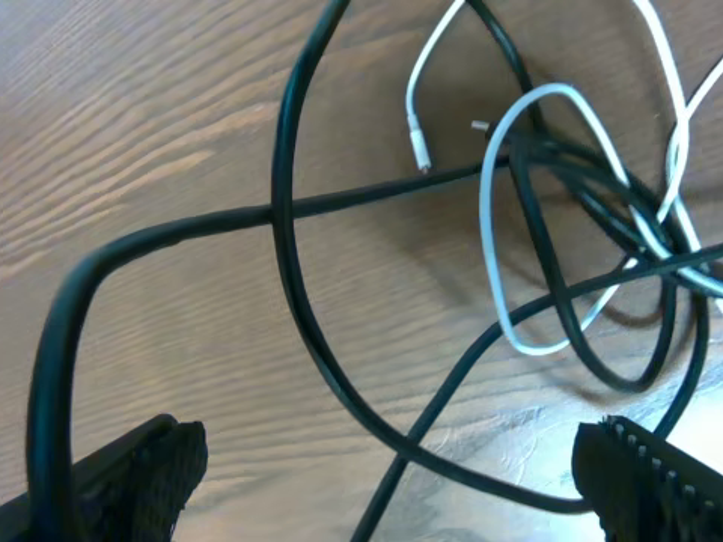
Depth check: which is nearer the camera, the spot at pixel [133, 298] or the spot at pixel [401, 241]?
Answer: the spot at pixel [401, 241]
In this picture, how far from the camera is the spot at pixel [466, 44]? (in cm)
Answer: 22.1 centimeters
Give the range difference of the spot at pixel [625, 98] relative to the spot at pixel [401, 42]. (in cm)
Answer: -4.2 centimeters
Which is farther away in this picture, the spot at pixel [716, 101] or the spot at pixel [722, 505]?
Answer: the spot at pixel [716, 101]
